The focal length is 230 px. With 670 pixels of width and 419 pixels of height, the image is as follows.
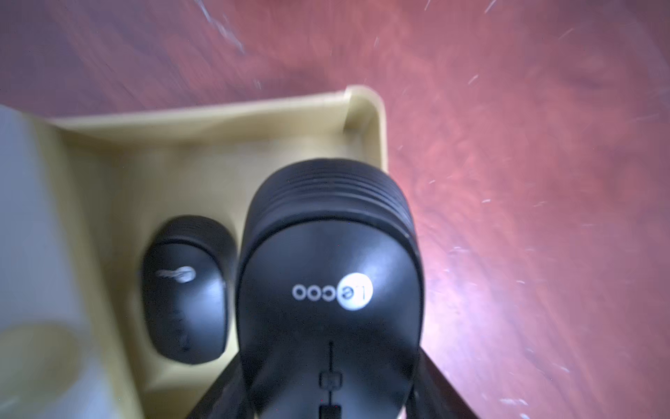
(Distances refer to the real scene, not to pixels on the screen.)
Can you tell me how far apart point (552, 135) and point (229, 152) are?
0.784 ft

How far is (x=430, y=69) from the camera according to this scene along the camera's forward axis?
17.1cm

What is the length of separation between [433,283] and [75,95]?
12.21 inches

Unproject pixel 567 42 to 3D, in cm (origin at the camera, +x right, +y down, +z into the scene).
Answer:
(16.7, -11.5, 16.5)

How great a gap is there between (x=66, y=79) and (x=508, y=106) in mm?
335

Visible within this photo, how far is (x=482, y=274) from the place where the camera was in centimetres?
18.0

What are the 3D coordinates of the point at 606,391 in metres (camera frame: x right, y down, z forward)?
(0.216, 0.128, 0.183)

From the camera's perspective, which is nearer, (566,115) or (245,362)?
(245,362)

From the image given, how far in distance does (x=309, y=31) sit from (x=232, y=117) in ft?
0.296

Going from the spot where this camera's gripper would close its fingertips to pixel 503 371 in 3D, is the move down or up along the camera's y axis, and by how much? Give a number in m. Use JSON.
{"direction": "down", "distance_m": 0.064}

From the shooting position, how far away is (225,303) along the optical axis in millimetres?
158

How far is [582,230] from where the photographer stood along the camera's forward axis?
0.174 meters

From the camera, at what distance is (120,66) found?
0.179m

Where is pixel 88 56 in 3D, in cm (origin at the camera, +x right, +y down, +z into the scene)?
(-18.4, -11.5, 17.9)

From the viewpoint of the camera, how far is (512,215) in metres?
0.176

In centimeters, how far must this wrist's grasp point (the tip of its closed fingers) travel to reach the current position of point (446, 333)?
13.3

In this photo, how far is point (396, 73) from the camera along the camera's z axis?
172mm

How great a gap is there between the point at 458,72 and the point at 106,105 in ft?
0.878

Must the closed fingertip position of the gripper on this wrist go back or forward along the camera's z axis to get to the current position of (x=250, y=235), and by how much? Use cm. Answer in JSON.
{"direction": "back", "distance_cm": 3.2}

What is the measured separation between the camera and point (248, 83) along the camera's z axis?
176 mm

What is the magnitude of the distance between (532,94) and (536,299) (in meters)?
0.142

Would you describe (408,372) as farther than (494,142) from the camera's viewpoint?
No

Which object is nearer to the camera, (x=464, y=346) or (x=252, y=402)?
(x=252, y=402)

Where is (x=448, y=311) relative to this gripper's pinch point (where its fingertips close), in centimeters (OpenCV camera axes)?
(9.2, 1.9, 8.8)

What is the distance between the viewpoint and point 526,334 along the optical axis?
182mm
